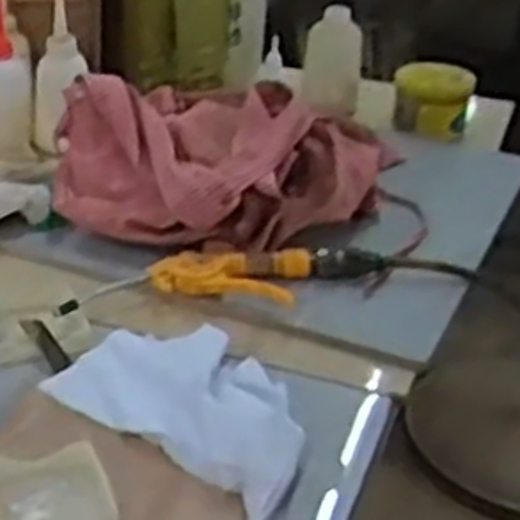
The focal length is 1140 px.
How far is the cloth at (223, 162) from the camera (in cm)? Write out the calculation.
Edge pixels: (57, 140), (397, 160)
Physical size ≈ 30.7 cm
Apparent size = √((397 − 57)² + (160 − 140)²) = 341 px
Depth = focal length × physical size ÷ apparent size = 1140 × 30.7 ÷ 341 = 102.6 cm
